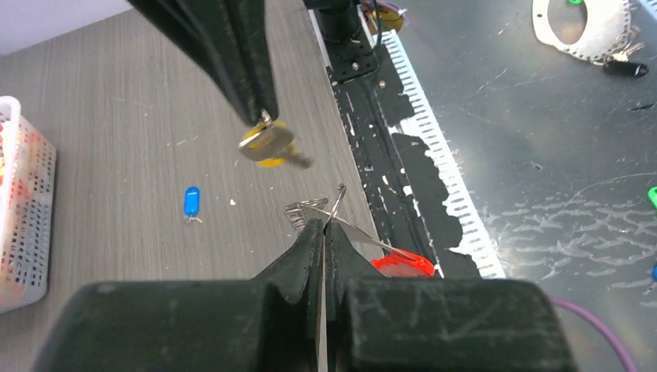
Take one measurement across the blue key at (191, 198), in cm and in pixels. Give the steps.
Physical span ≈ 5.0 cm
Edge pixels: (191, 186), (191, 217)
Span in pixels = 217 - 186 = 31 px
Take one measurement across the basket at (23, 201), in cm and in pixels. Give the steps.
Physical span ≈ 28.5 cm
Edge pixels: (28, 122), (28, 304)
Span in pixels = 304 - 122 = 182 px
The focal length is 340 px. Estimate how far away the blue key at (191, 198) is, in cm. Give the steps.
Depth = focal length * physical span / span in pixels = 340 * 5.0 / 31 = 54.8 cm
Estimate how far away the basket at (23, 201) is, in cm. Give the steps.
Depth = focal length * physical span / span in pixels = 340 * 28.5 / 182 = 53.2 cm
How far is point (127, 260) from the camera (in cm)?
49.9
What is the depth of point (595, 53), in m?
0.465
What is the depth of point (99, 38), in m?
0.702
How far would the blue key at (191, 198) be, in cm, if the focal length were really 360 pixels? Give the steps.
Depth = focal length * physical span / span in pixels = 360 * 5.0 / 31 = 58.1 cm
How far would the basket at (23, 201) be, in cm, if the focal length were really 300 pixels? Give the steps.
Depth = focal length * physical span / span in pixels = 300 * 28.5 / 182 = 47.0 cm
